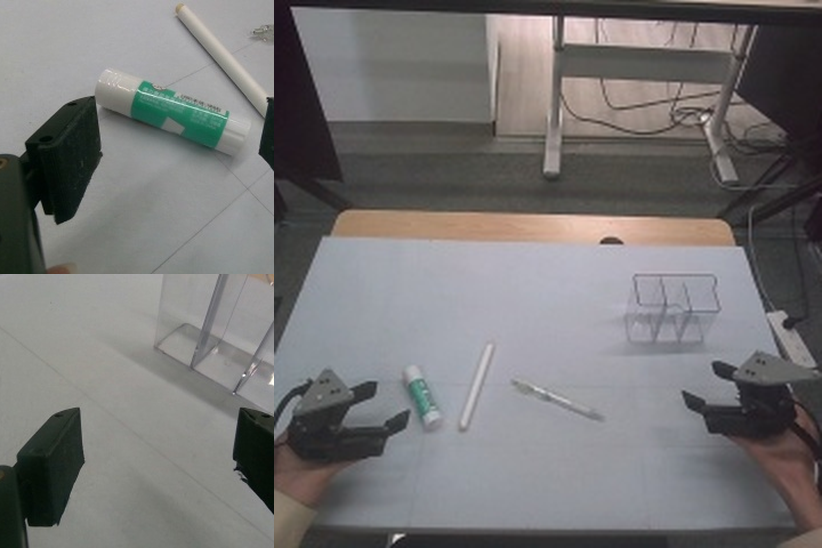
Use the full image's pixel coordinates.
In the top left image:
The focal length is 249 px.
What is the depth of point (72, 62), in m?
0.192
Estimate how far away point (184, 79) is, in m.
0.194
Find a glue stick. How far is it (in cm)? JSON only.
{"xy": [171, 112], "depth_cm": 14.7}
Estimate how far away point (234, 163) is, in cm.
15.7
